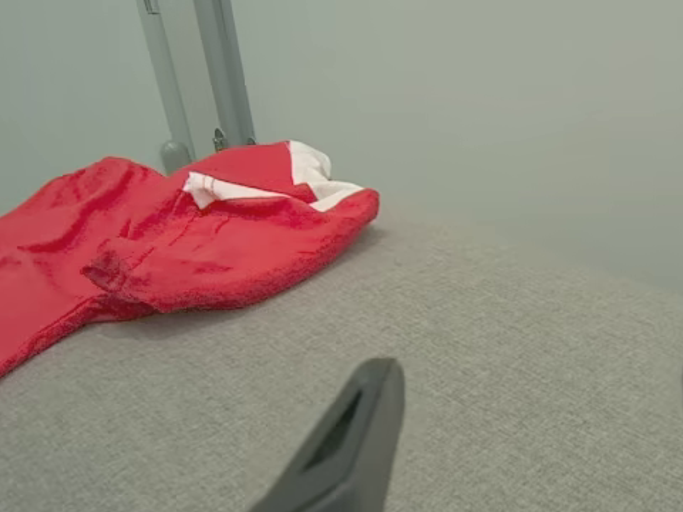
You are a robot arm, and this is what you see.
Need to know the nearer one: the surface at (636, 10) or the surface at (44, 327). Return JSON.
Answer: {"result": "surface at (44, 327)"}
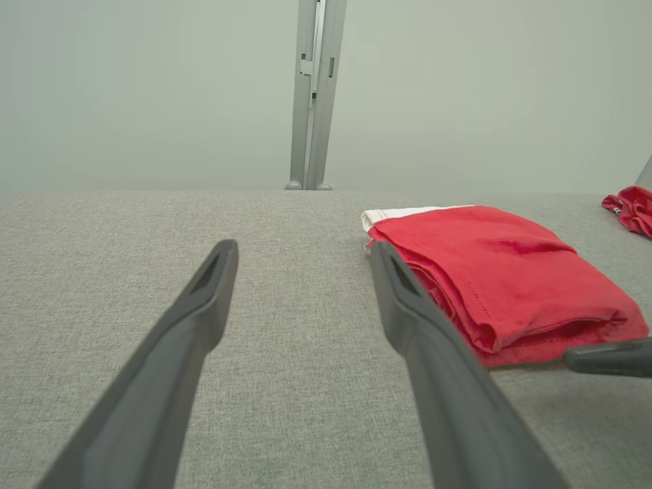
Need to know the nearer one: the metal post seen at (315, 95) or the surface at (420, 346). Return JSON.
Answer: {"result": "surface at (420, 346)"}
